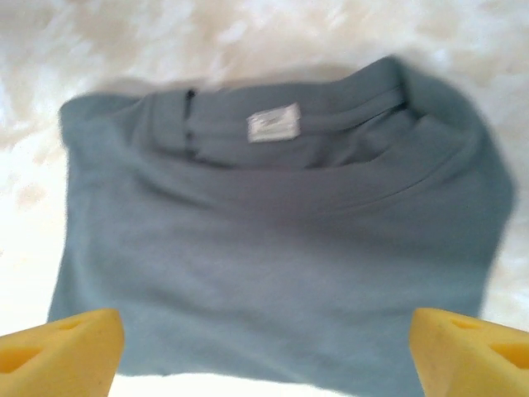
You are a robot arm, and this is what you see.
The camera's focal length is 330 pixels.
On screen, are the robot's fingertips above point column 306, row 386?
Yes.
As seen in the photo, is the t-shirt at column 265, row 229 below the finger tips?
No.
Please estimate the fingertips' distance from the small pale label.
0.119 meters.
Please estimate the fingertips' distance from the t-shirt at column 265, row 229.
0.082 meters.
